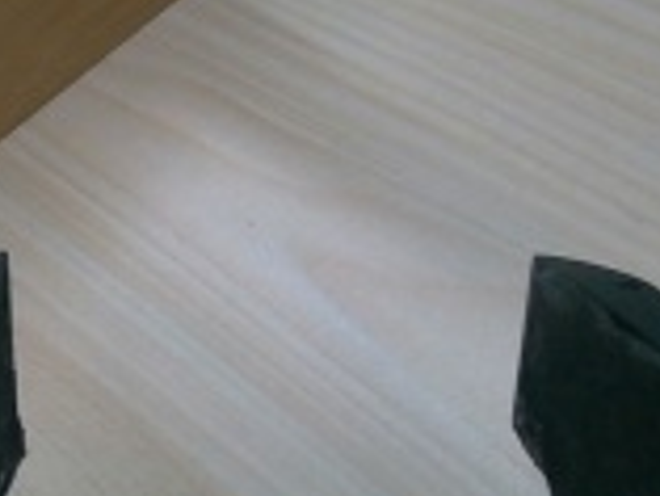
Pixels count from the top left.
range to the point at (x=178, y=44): 253 mm
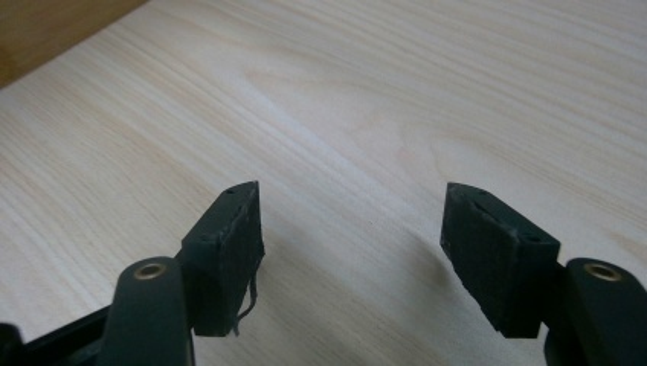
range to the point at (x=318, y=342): 99 mm
